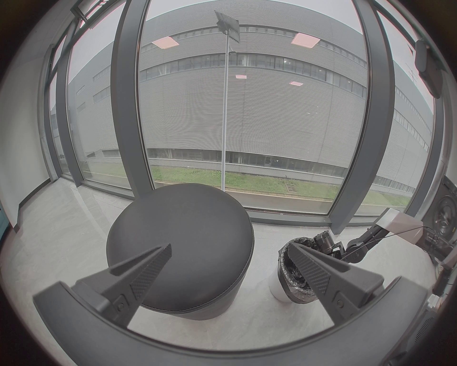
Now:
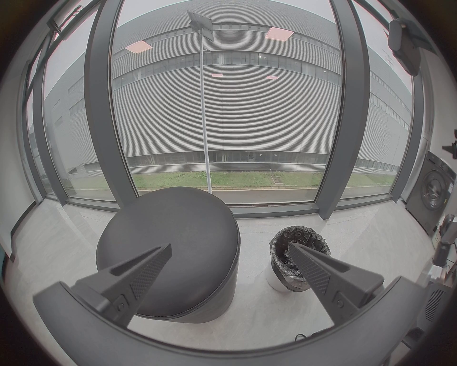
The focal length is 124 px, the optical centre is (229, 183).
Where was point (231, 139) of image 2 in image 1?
[250, 142]
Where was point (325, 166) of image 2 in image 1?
[342, 180]
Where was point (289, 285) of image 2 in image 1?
[292, 296]
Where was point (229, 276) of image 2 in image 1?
[239, 278]
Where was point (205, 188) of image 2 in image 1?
[219, 188]
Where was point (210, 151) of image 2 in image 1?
[227, 152]
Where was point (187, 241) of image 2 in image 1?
[201, 238]
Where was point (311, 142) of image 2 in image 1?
[330, 153]
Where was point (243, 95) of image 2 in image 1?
[266, 99]
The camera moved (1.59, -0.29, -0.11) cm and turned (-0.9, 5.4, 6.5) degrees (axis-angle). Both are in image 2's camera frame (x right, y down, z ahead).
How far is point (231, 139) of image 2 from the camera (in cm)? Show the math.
In image 1: (250, 142)
Lens distortion: small
With the camera's turn undone = (250, 142) rotated by (0.9, -5.4, -6.5) degrees = (233, 139)
Disparity in x = 233 − 231 = 2 px, too small to triangulate
Depth ≈ 65.5 cm
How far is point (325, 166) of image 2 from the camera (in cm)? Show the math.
In image 1: (342, 180)
Lens distortion: too large to triangulate
Depth ≈ 72.6 cm
